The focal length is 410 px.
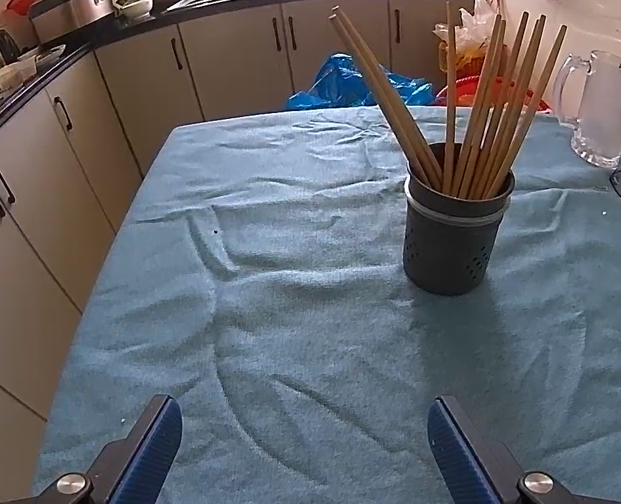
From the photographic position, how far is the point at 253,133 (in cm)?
54.6

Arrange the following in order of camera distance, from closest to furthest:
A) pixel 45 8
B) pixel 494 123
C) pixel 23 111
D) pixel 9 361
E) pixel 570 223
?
pixel 494 123 → pixel 570 223 → pixel 9 361 → pixel 23 111 → pixel 45 8

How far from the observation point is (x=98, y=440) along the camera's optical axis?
251mm

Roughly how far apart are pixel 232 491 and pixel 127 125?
1.622 metres

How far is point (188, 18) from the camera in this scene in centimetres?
121.4

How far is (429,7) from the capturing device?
46.80 inches

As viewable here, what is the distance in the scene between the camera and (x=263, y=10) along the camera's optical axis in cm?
121.1

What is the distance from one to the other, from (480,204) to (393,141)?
268mm

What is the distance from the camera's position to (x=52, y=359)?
98.3cm

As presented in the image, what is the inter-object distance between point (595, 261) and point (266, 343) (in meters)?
0.329

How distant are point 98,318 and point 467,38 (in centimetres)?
119.9

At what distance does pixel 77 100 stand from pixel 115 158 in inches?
13.14

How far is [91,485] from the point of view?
0.067 m

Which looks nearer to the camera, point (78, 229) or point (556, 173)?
point (556, 173)

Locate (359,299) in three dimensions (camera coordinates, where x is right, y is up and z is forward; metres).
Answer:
(0.040, -0.038, 0.329)

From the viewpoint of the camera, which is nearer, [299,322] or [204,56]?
[299,322]

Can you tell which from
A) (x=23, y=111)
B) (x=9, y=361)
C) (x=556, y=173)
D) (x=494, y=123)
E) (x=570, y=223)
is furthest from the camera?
(x=23, y=111)

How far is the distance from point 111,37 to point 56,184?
2.015 ft

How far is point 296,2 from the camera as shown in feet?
3.928

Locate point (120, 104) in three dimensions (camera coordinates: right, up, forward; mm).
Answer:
(-757, 612, 1432)

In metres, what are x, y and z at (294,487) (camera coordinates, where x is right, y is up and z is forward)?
(-0.010, -0.149, 0.225)

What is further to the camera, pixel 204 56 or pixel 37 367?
pixel 204 56

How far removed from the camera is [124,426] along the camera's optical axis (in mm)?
259
